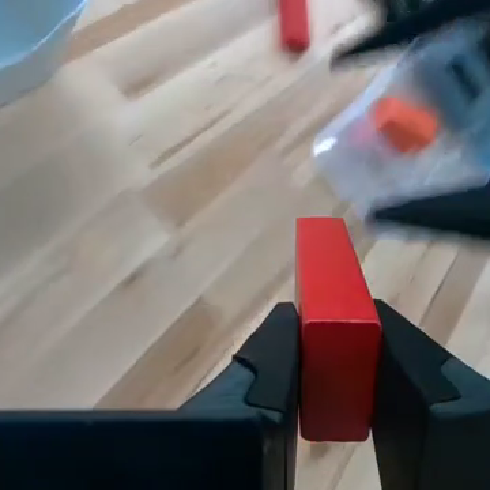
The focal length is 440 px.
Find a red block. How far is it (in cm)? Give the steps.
Pixel: (340, 328)
Opposite edges: (303, 330), (381, 328)
Size in the image = √((381 − 303)² + (330 − 328)²) = 78 px
Real size ≈ 1.5 cm
Depth = focal length × real size ÷ size in the image = 440 × 1.5 ÷ 78 = 8.5 cm
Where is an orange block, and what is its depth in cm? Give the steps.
Pixel: (404, 121)
Opposite edges: (382, 99), (427, 145)
Size in the image = √((427 − 382)² + (145 − 99)²) = 64 px
Real size ≈ 6.4 cm
Depth = focal length × real size ÷ size in the image = 440 × 6.4 ÷ 64 = 44.0 cm
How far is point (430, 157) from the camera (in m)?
0.492
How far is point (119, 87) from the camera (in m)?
0.315
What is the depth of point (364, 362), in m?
0.085
